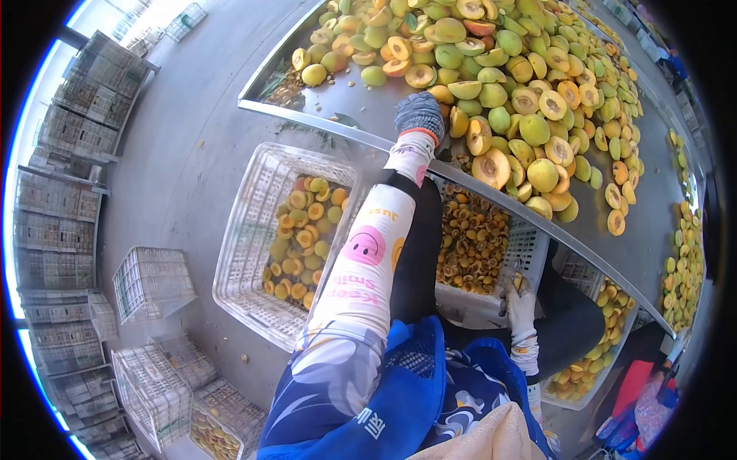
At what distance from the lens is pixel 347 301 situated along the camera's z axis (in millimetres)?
212

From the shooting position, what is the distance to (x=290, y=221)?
823 millimetres

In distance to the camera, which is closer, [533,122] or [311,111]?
[533,122]

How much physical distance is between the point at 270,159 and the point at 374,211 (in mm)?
573

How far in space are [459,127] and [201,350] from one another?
1.461 meters

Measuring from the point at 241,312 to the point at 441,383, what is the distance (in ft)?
2.071

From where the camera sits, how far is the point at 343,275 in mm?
232

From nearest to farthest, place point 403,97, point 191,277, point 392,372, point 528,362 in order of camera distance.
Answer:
1. point 392,372
2. point 528,362
3. point 403,97
4. point 191,277

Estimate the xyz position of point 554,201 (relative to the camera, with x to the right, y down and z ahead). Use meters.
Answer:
(0.348, -0.048, 0.319)

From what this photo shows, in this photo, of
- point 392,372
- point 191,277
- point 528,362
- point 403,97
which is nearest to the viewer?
point 392,372

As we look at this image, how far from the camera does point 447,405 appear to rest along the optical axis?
0.205 m

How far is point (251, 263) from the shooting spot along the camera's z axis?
31.13 inches

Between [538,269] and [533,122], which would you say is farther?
[538,269]

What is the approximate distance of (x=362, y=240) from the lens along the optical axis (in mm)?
250

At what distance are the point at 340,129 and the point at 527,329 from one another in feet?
1.657

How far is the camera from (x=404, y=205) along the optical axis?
284mm

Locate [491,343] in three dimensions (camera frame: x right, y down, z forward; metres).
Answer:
(0.230, 0.207, 0.338)

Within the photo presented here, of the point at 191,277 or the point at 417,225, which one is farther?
the point at 191,277

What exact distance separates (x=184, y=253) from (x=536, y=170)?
145.2 centimetres

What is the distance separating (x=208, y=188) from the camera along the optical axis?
1.020 meters

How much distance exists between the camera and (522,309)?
0.334 m

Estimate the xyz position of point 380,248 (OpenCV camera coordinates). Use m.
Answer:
(0.019, 0.022, 0.252)

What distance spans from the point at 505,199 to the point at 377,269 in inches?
10.22
